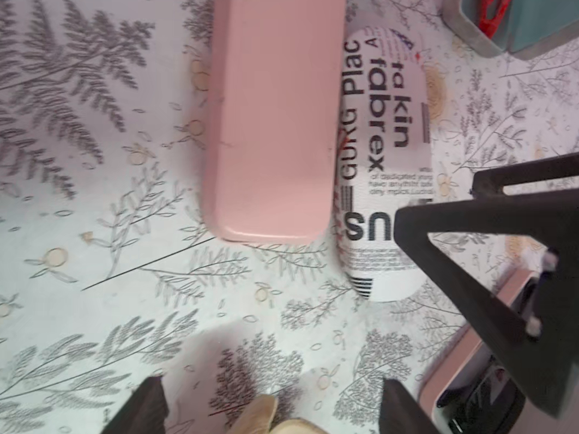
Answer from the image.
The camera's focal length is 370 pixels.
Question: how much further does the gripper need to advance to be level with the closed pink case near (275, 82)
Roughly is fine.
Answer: approximately 0.12 m

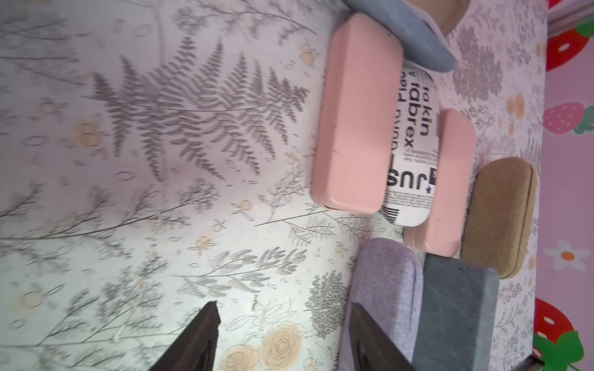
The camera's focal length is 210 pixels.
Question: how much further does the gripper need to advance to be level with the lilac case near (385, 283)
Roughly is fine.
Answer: approximately 0.07 m

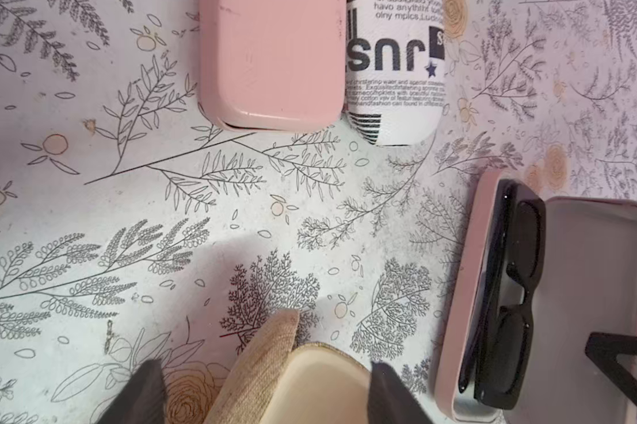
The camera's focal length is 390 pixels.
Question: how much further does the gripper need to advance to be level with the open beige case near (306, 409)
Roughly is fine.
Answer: approximately 0.06 m

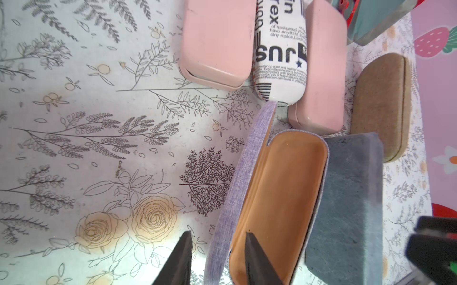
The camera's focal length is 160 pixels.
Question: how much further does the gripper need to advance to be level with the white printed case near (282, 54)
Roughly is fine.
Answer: approximately 0.13 m

